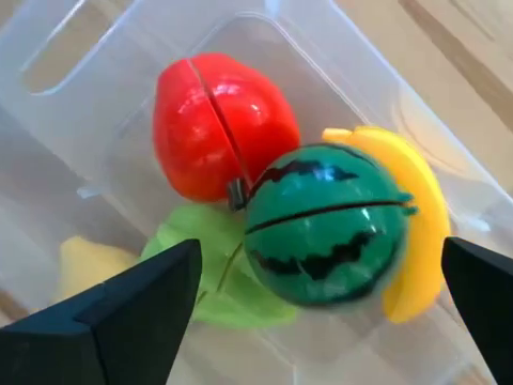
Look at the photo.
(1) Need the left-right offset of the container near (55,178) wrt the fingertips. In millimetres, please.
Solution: 137 millimetres left
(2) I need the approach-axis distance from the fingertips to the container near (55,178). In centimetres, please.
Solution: 8.0 centimetres
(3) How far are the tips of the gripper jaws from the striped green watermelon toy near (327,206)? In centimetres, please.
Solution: 1.4 centimetres
